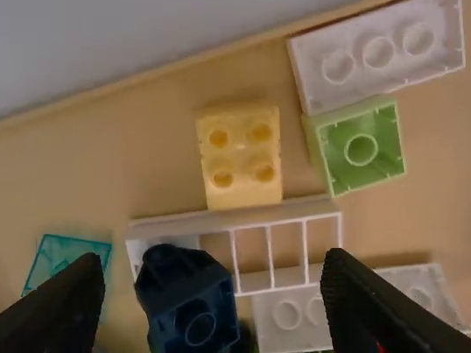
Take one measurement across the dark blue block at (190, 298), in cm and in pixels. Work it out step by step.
Actual size ≈ 3.7 cm
Edges: (137, 298), (234, 298)
Apparent size = 234 - 137 = 97 px
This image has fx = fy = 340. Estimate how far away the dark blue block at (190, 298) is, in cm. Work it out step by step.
Distance from the camera = focal length × actual size / apparent size = 340 × 3.7 / 97 = 13.0 cm
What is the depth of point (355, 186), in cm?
14.1
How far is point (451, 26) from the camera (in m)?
0.14
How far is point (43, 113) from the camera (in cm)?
14.4
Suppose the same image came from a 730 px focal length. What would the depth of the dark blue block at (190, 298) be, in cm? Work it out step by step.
Distance from the camera = focal length × actual size / apparent size = 730 × 3.7 / 97 = 27.8 cm
